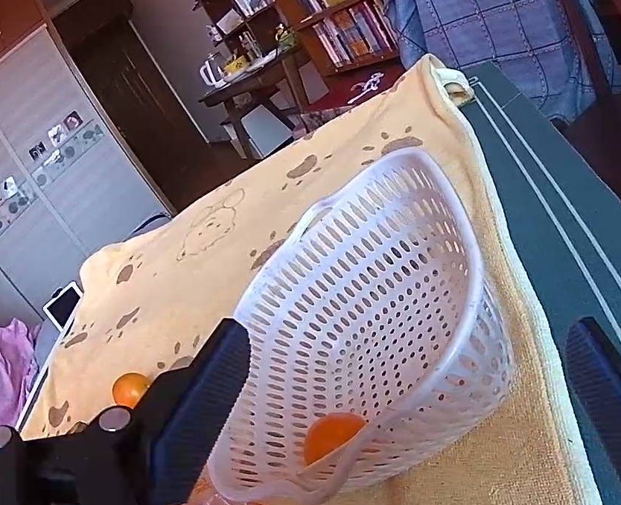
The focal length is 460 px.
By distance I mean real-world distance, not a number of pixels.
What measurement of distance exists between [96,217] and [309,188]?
352.9 cm

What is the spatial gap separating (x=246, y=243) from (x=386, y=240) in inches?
9.80

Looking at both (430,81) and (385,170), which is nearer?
(385,170)

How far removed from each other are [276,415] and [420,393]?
0.404ft

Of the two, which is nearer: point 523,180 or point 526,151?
point 523,180

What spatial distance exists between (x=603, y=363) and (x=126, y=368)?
1.558ft

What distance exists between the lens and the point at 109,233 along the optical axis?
360.7cm

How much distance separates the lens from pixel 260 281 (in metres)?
0.294

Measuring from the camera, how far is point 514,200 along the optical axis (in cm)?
31.6

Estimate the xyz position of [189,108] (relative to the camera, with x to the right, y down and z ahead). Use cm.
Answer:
(-152.9, -169.6, 529.7)

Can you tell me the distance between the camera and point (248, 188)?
2.026 feet

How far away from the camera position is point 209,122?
4.972 m

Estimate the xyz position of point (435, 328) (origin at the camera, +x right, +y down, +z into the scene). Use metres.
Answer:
(0.070, 0.044, 0.253)

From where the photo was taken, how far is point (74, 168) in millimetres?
3394

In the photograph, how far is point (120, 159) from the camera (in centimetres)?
353.9

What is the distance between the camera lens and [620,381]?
7.6 centimetres

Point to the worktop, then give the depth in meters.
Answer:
[616, 266], 0.219 meters

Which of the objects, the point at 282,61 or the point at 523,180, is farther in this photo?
the point at 282,61
